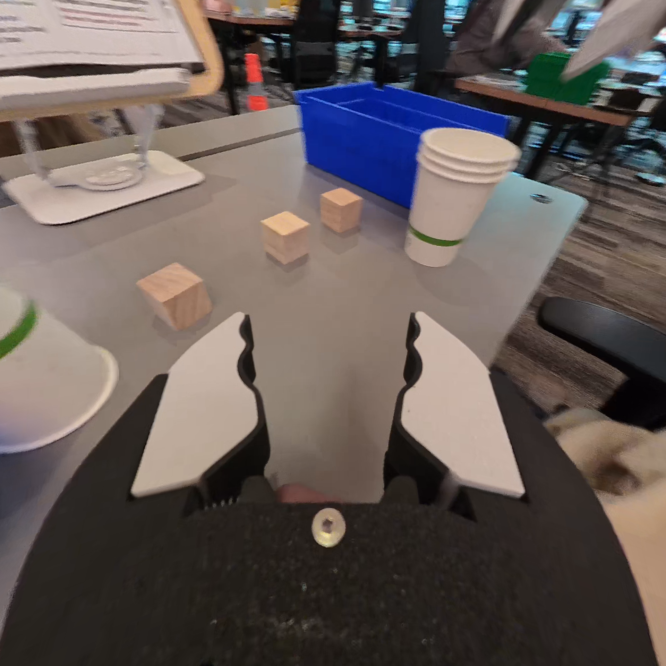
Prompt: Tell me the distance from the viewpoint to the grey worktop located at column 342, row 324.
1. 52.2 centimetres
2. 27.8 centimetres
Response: 2.

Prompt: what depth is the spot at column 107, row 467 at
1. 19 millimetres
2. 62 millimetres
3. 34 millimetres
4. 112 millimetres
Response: 2.

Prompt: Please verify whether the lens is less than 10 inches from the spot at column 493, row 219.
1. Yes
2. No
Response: 2.

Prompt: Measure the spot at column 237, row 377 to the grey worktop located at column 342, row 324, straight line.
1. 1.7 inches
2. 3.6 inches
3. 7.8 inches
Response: 3.

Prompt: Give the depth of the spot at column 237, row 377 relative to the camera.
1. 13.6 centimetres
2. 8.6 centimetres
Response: 2.

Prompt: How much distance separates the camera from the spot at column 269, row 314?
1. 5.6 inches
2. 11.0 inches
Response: 2.

